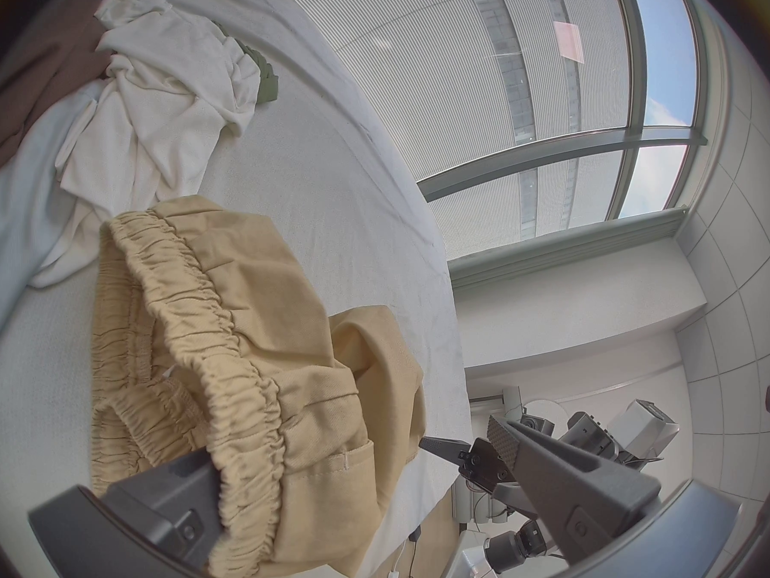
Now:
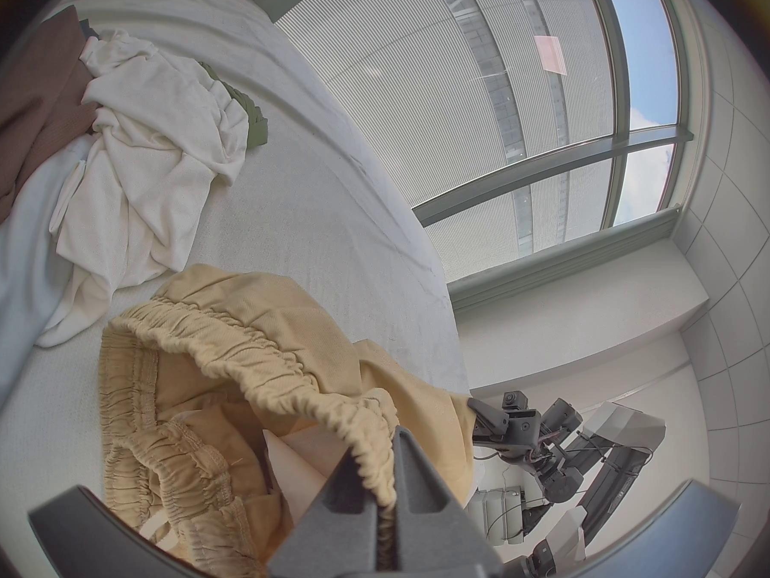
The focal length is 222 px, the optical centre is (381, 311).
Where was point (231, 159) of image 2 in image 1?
[241, 110]
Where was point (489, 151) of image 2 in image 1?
[498, 132]
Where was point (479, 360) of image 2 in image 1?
[474, 340]
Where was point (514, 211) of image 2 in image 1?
[520, 194]
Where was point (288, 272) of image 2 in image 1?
[293, 226]
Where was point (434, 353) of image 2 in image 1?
[432, 326]
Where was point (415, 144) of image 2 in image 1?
[423, 117]
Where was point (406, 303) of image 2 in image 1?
[407, 273]
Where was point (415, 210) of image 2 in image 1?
[420, 184]
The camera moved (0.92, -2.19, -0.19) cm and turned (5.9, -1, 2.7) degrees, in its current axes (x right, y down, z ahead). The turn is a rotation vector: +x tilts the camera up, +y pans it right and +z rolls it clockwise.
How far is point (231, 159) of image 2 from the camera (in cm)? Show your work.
Match in image 1: (241, 110)
Lens distortion: too large to triangulate
Estimated depth ~ 17.6 cm
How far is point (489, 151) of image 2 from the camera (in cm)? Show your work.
Match in image 1: (498, 132)
Lens distortion: too large to triangulate
Estimated depth ~ 106.3 cm
